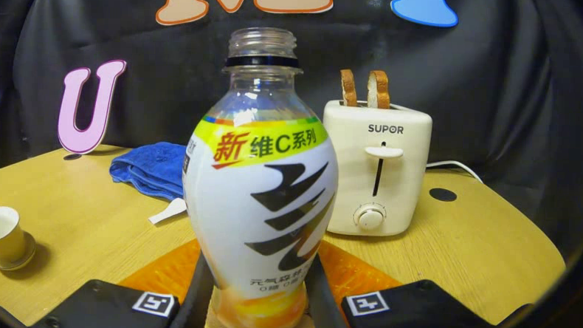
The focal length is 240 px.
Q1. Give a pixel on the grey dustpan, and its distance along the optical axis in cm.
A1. I don't see the grey dustpan anywhere in the frame.

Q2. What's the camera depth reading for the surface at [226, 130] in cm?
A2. 7.6 cm

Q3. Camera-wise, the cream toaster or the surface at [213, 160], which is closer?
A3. the surface at [213, 160]

